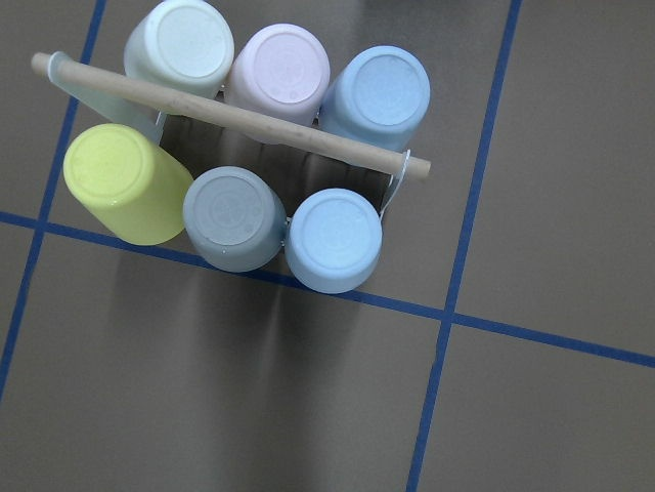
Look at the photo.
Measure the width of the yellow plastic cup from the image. ~6.2 cm.
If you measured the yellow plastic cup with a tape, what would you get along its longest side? ~9.8 cm.
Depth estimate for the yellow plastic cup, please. ~30.0 cm.
